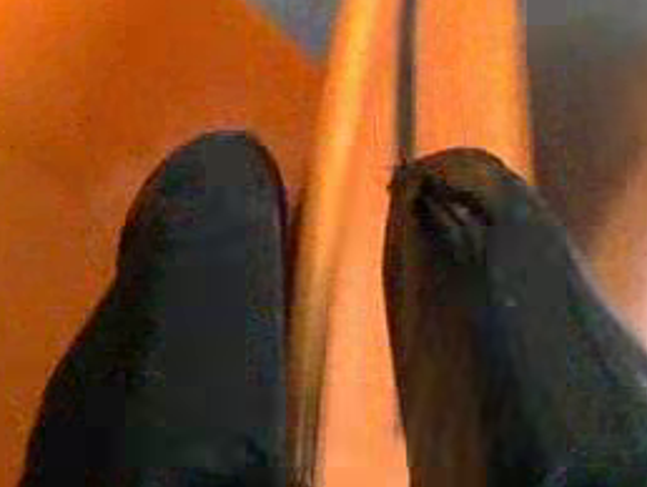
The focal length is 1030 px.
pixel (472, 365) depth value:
7.3 centimetres.
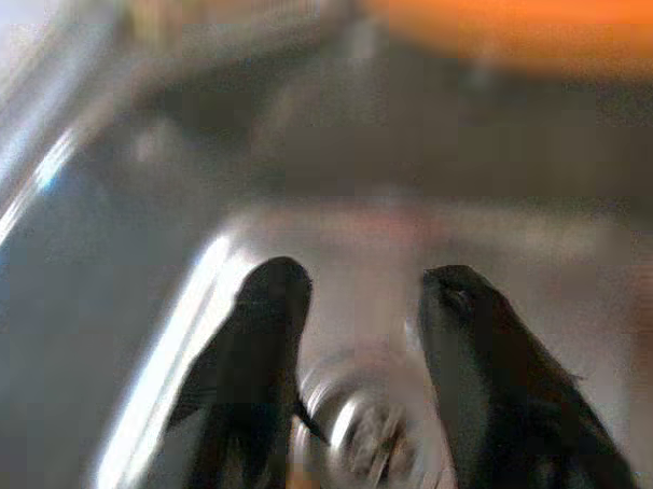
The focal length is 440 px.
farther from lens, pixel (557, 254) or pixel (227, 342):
Pixel (557, 254).
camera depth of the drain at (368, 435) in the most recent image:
26.7 centimetres.
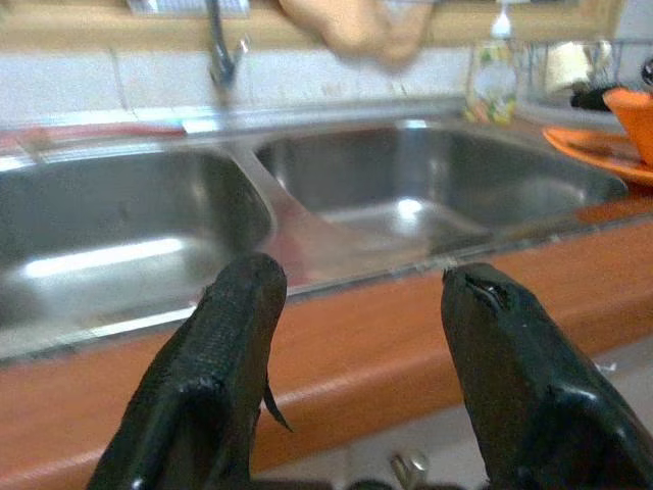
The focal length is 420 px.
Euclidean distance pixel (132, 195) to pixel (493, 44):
56.2 centimetres.
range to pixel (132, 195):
53.3 centimetres.
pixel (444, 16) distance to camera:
71.7 centimetres.
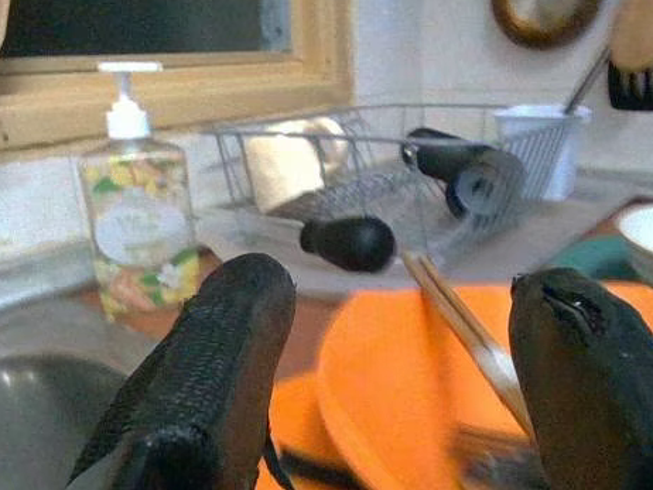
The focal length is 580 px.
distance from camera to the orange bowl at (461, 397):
25.8 centimetres.
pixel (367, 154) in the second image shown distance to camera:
26.2 centimetres.
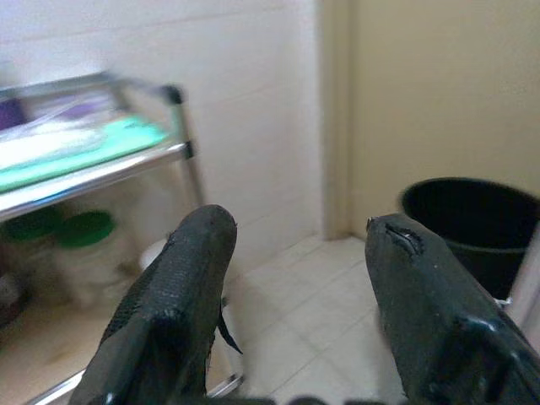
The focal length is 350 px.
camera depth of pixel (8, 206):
45.8 centimetres.
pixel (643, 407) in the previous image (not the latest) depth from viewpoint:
6.2 centimetres.
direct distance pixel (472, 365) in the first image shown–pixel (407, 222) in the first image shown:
1.7 centimetres.
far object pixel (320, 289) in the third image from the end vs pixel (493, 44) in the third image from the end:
Pixel (493, 44) in the third image from the end.
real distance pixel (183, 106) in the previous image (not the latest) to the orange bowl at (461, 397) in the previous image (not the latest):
42.7 centimetres.
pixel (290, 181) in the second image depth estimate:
31.3 centimetres.
